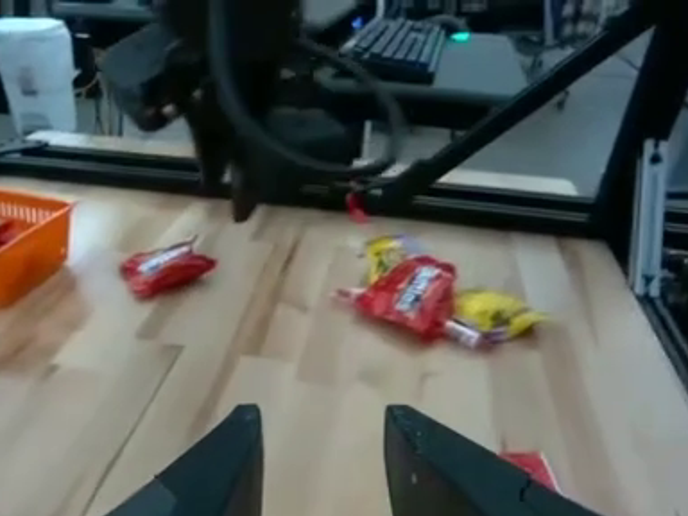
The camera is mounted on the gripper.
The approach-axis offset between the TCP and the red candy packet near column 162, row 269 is 39.6 centimeters.
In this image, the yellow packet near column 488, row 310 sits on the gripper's right.
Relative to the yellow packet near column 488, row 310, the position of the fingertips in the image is lower.
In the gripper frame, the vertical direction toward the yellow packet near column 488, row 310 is down.
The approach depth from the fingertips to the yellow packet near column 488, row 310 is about 34.1 centimeters.
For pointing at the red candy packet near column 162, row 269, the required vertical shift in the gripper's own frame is down.
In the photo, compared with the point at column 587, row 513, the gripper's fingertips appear higher.
